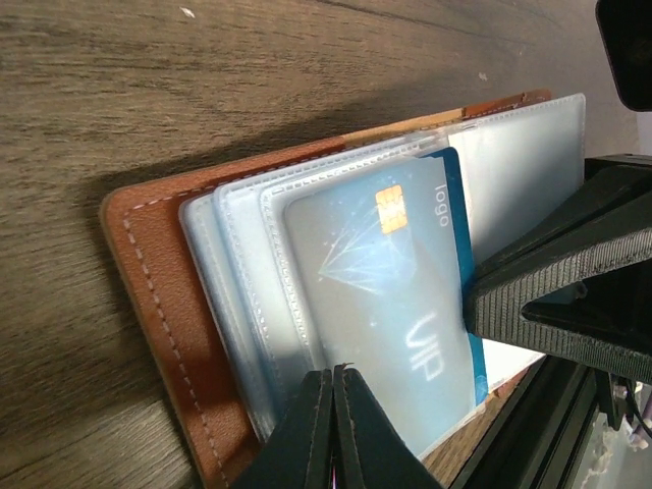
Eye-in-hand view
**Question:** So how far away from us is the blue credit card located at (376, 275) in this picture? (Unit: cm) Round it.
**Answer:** 10 cm.

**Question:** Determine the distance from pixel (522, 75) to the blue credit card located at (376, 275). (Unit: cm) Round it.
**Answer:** 20 cm.

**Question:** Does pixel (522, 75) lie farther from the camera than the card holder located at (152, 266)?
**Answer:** Yep.

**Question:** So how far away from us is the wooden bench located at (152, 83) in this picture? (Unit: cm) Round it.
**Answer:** 8 cm.

